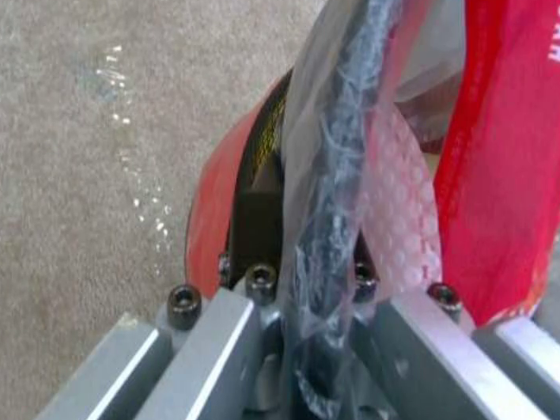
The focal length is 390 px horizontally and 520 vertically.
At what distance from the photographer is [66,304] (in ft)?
1.287

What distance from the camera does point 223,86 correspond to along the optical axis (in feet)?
1.971

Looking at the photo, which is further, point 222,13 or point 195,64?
point 222,13

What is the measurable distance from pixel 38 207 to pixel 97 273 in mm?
88

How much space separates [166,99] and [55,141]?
157 mm

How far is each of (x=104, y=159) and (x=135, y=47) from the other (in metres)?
0.160

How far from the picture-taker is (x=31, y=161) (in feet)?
1.396

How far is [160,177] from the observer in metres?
0.495

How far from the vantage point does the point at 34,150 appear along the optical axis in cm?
43.2

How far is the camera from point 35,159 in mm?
428

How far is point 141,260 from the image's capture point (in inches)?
17.51

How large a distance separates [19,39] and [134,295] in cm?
30.3

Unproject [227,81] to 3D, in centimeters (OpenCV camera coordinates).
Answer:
(-8.4, -15.5, 60.9)

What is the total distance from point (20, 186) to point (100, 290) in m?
0.129

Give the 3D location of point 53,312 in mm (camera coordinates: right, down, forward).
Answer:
(-233, 79, 384)

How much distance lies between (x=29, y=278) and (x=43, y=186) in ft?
0.278

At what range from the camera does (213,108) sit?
576 mm

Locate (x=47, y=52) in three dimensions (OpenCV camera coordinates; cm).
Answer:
(-31.0, -15.8, 48.4)

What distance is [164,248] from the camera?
462 mm
